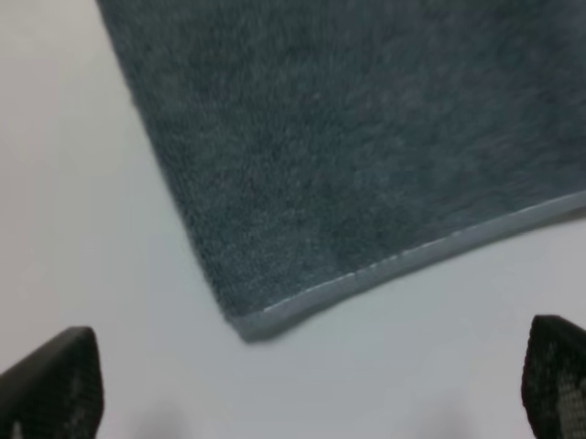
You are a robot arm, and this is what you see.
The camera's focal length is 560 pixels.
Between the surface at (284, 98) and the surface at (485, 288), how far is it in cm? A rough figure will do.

about 10 centimeters

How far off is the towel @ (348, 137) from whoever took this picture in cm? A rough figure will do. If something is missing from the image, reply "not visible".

about 19 centimeters

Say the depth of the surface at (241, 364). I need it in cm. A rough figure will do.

about 19 centimeters

